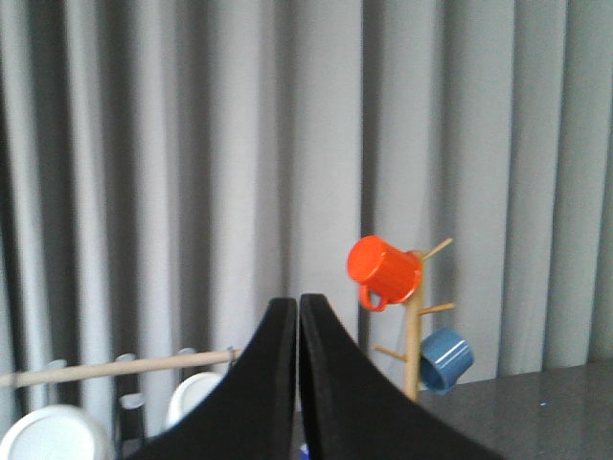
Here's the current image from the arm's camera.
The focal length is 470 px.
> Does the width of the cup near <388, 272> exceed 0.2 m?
No.
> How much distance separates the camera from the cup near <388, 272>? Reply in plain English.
Along the camera's viewing axis, the cup near <388, 272> is 57.8 cm out.
